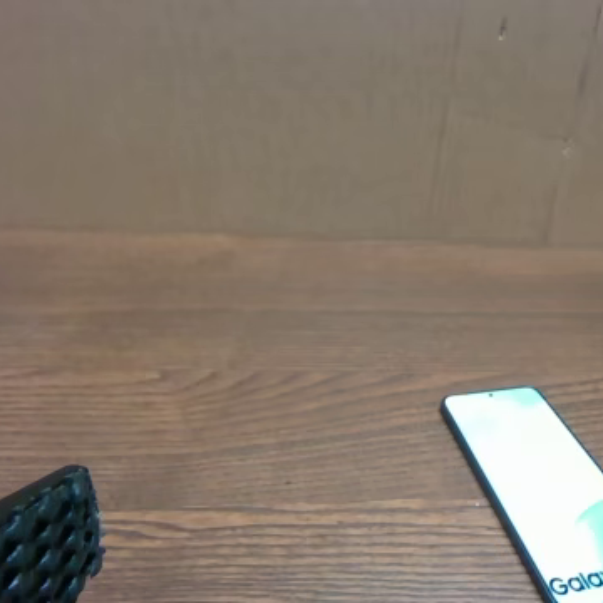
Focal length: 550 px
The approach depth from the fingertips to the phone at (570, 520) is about 5.6 inches.
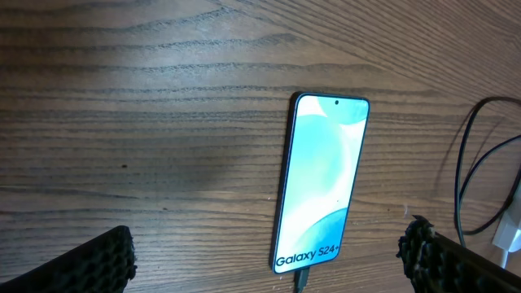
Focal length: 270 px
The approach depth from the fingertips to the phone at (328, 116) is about 4.9 inches.
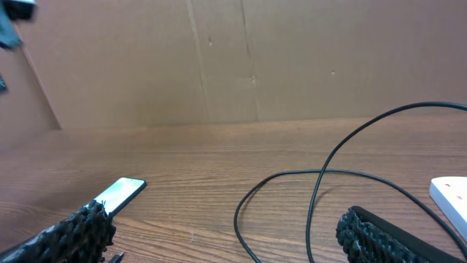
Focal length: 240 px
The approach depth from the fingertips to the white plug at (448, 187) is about 6.5 inches.
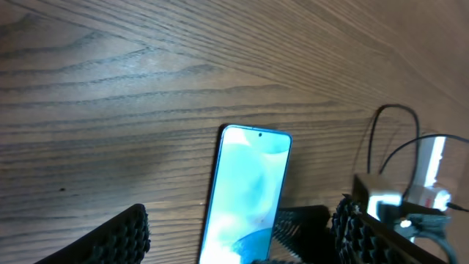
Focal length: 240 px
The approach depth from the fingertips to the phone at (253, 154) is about 5.0 inches.
